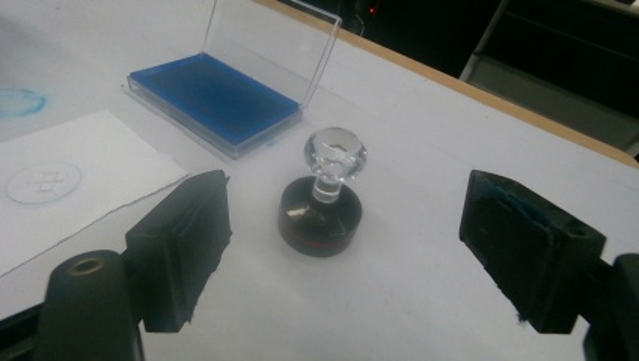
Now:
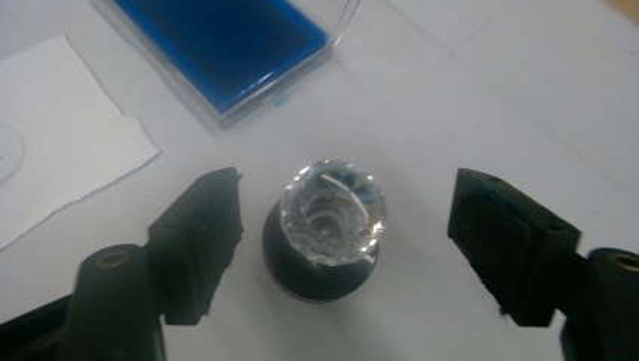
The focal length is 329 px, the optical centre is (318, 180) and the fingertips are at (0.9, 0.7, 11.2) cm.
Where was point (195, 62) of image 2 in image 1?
[212, 118]
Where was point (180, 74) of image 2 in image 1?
[200, 125]
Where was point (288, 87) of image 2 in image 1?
[276, 136]
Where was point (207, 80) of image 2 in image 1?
[222, 126]
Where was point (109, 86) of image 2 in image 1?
[145, 137]
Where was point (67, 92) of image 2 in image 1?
[113, 140]
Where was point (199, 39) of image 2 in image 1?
[213, 106]
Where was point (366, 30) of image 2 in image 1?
[322, 106]
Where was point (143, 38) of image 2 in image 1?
[171, 108]
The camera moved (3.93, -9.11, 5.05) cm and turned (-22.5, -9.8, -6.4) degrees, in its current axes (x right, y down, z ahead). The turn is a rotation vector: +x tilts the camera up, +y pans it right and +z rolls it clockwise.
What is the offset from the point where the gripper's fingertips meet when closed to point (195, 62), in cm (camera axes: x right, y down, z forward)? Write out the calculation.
In image 1: (212, 118)
Lens distortion: small
With the camera's turn undone = (212, 118) rotated by (22.5, 9.8, 6.4) degrees = (275, -40)
Disparity in y = -40 - 62 = -102 px
Pixels from centre = -40 - 180 = -220 px
Depth = (focal length * move down - pixels from centre * move ahead) / disparity = (329 * (-9.11) - (-220) * 5.05) / (-102) = (-2997.19 - (-1111)) / (-102) = -1886.19 / (-102) = 18.5 cm
Right of the camera = (x - centre x) * depth / focal length = (195 - 318) * 18.5 / 329 = -6.9 cm
Down from the camera = (y - centre y) * depth / focal length = (62 - 180) * 18.5 / 329 = -6.6 cm
Offset = (right, down, depth) - fingertips = (-6.9, -6.6, 18.5) - (0.9, 0.7, 11.2) = (-7.8, -7.3, 7.3) cm
Between the fingers? no
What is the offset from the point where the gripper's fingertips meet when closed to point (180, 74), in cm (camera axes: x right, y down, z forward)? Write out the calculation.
In image 1: (200, 125)
Lens distortion: small
With the camera's turn undone = (200, 125) rotated by (22.5, 9.8, 6.4) degrees = (262, -31)
Disparity in y = -31 - 74 = -105 px
Pixels from centre = -31 - 180 = -211 px
Depth = (focal length * move down - pixels from centre * move ahead) / disparity = (329 * (-9.11) - (-211) * 5.05) / (-105) = (-2997.19 - (-1065.55)) / (-105) = -1931.64 / (-105) = 18.4 cm
Right of the camera = (x - centre x) * depth / focal length = (180 - 318) * 18.4 / 329 = -7.7 cm
Down from the camera = (y - centre y) * depth / focal length = (74 - 180) * 18.4 / 329 = -5.9 cm
Offset = (right, down, depth) - fingertips = (-7.7, -5.9, 18.4) - (0.9, 0.7, 11.2) = (-8.6, -6.6, 7.2) cm
Between the fingers? no
